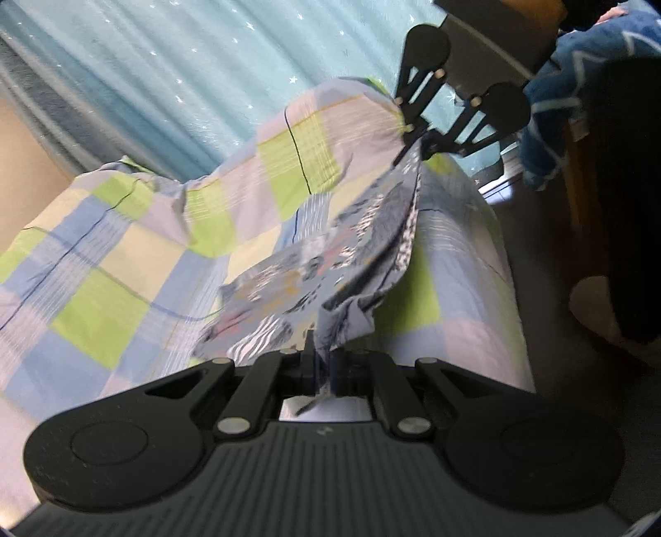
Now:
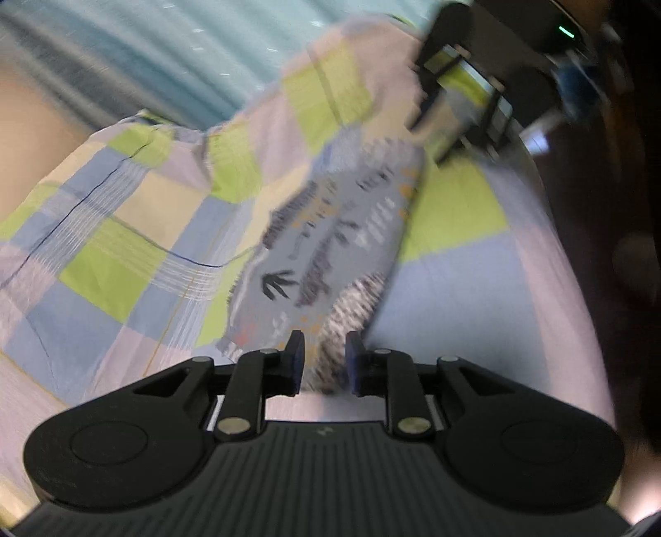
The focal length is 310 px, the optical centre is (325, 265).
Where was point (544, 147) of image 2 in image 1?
[506, 194]
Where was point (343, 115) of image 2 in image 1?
[312, 182]
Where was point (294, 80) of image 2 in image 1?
[268, 145]
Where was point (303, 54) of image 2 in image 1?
[280, 118]
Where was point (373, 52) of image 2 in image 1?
[343, 121]
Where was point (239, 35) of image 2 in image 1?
[219, 90]
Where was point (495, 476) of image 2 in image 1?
on the gripper
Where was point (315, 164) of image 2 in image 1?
[286, 229]
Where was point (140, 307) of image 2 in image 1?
[127, 356]
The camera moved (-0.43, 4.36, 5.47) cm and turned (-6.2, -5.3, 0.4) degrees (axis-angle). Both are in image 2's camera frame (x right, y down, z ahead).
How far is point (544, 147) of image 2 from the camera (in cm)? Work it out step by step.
In image 1: (506, 194)
Lens distortion: too large to triangulate
Depth ≈ 65.2 cm
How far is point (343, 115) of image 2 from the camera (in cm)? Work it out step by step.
In image 1: (312, 182)
Lens distortion: too large to triangulate
Depth ≈ 48.8 cm
